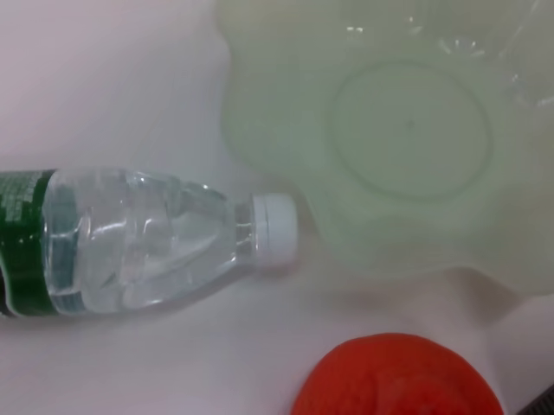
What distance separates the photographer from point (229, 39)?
0.30m

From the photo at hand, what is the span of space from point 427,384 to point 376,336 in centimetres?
3.0

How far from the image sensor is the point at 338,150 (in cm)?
27.8

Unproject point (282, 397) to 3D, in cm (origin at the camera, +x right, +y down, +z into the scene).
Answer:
(0.0, 8.1, 22.5)

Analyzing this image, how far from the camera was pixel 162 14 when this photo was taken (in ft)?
1.02

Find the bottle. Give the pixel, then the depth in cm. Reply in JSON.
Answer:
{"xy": [138, 239], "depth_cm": 21.2}

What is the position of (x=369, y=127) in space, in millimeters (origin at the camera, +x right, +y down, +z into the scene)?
(47, -44, 286)

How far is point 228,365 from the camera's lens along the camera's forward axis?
229mm

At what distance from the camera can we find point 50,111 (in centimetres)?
27.7

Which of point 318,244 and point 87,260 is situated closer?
point 87,260

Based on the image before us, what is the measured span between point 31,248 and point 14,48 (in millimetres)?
155

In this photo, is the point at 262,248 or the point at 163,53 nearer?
the point at 262,248

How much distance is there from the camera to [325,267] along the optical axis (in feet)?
0.82

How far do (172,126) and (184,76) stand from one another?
0.03m

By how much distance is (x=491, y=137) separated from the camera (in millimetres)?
285

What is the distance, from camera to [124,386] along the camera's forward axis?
22.2 cm

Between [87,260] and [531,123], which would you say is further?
[531,123]

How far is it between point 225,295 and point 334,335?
0.05m
